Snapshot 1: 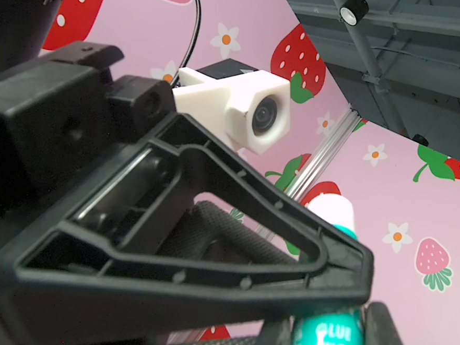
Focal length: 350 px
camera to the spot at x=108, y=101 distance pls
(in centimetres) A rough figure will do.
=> 11 cm
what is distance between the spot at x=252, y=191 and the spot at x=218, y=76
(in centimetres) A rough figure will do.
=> 7 cm
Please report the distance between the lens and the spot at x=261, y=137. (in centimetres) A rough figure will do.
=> 17 cm
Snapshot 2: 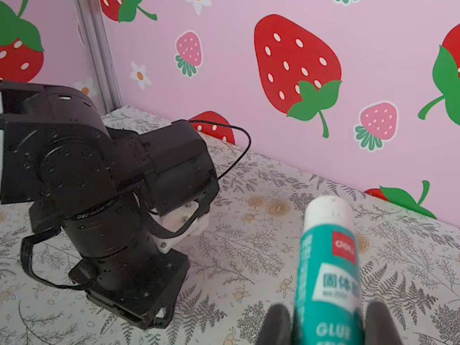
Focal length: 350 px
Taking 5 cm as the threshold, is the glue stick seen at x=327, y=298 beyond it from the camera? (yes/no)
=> Yes
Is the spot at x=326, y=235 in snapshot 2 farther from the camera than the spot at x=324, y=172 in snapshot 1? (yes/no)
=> No
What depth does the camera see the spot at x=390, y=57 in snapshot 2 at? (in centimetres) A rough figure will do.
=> 46 cm
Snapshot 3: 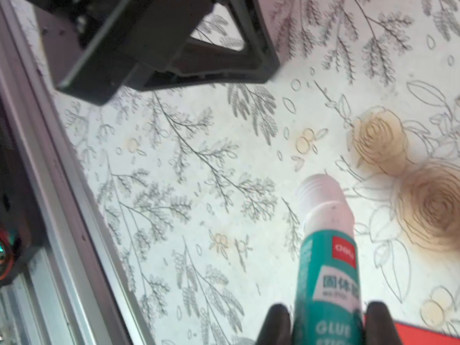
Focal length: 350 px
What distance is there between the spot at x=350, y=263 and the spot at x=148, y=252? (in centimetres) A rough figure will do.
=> 18 cm
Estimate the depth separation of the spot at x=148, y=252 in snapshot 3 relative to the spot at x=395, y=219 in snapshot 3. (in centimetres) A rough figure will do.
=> 9 cm
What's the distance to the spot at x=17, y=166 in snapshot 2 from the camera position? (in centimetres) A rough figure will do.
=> 28 cm
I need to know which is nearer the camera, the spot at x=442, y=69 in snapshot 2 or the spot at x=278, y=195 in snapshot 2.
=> The spot at x=442, y=69 in snapshot 2
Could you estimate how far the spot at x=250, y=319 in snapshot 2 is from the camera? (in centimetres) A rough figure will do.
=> 47 cm
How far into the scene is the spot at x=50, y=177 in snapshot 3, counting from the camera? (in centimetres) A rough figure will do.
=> 31 cm
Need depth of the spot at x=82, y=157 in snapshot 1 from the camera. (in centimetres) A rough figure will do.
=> 11 cm
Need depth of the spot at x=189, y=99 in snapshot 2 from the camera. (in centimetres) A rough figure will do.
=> 79 cm
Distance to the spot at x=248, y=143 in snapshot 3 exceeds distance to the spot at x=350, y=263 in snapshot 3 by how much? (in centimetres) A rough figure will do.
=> 11 cm
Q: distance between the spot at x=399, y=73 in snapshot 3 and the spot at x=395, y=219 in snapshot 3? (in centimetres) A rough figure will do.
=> 7 cm
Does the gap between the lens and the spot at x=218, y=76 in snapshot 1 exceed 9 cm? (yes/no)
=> Yes
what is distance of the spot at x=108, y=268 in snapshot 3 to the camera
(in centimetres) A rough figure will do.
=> 27 cm
